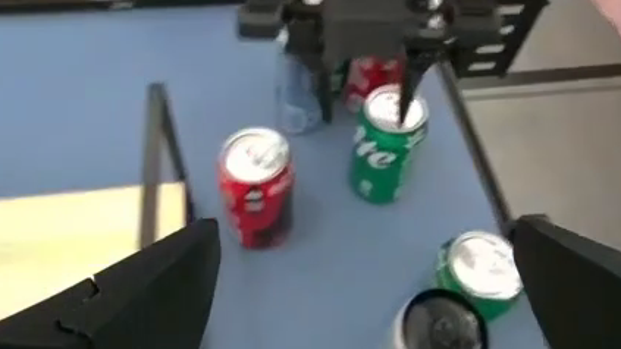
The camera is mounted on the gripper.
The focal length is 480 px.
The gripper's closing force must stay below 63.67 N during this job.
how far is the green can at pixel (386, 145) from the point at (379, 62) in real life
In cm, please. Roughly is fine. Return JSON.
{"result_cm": 12}

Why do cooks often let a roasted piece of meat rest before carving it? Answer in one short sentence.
Resting helps the meat keep more of its juices when it is cut.

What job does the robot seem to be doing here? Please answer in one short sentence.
It seems to be picking up or sorting drink cans on a table.

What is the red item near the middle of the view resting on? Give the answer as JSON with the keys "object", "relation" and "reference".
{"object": "red can", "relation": "on", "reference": "blue table surface"}

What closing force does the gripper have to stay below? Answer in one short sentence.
The closing force must stay below 63.67 N.

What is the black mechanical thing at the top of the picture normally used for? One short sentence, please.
It looks like a robot gripper, which is normally used for grasping and moving objects.

